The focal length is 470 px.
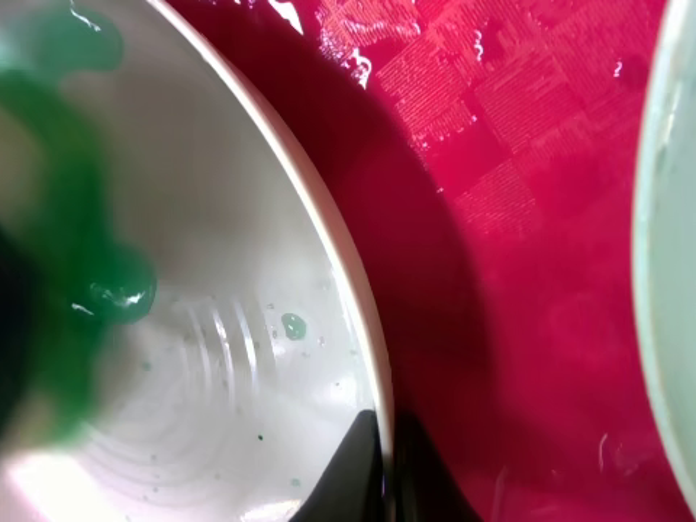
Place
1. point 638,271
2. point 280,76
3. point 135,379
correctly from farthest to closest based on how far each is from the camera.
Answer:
point 135,379 → point 280,76 → point 638,271

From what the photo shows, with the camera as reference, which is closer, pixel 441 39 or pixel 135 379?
pixel 441 39

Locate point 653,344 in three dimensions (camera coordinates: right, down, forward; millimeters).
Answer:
(49, 14, 72)

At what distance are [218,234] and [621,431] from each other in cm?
8.8

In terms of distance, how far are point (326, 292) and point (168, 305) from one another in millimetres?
44

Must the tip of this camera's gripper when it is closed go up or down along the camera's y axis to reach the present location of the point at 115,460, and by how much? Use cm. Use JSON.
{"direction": "down", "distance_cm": 2.2}

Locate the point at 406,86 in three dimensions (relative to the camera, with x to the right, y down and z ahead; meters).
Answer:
(0.010, -0.030, 0.081)

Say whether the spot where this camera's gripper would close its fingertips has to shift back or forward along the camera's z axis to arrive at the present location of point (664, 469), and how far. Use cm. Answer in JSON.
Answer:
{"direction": "back", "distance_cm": 1.8}

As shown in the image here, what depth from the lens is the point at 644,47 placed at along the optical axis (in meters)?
0.063

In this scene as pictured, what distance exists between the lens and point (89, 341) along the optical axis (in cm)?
13.1

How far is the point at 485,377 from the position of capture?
0.087m

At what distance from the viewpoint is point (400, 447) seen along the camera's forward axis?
0.244ft

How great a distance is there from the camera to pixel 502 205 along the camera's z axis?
0.078 m

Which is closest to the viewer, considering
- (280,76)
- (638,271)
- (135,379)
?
(638,271)

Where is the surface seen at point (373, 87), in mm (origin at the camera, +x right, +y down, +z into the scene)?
(5, -31, 83)

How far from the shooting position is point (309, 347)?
0.332 ft

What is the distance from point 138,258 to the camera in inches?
4.56

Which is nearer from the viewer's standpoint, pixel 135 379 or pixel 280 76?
pixel 280 76

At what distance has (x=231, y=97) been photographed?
3.61 inches

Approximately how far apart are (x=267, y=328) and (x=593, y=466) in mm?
71

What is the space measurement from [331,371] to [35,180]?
3.49 inches

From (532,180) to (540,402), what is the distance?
0.041m

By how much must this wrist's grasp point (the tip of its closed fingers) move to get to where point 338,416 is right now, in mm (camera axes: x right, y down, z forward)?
(-10, -1, 6)

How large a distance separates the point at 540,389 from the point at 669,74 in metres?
0.055

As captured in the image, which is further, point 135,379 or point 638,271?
point 135,379

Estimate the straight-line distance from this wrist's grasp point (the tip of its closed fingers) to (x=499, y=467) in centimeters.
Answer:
2.3

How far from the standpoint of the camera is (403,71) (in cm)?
8.0
